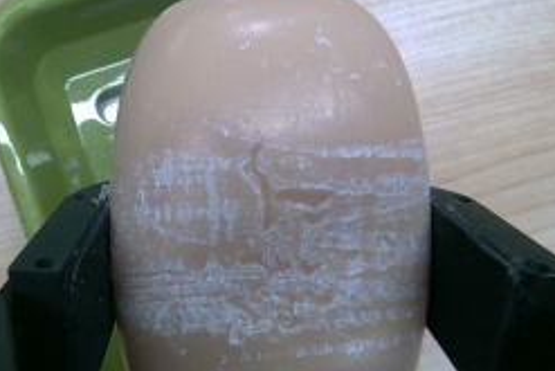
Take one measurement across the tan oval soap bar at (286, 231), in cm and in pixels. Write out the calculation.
Real size ≈ 5.0 cm
Endpoints: (113, 231), (428, 231)
Size in the image = 428 − 113 = 315 px
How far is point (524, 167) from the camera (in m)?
0.163
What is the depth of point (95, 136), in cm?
15.2
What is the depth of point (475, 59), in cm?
16.2
